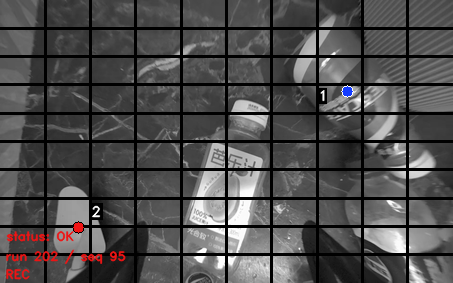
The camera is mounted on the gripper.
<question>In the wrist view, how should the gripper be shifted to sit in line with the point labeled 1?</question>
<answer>108 mm to the right and 62 mm up.</answer>
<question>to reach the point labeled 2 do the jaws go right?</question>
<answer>No.</answer>
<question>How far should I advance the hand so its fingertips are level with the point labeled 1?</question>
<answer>Approximately 78 mm.</answer>
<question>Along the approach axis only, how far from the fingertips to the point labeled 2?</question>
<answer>Approximately 77 mm.</answer>
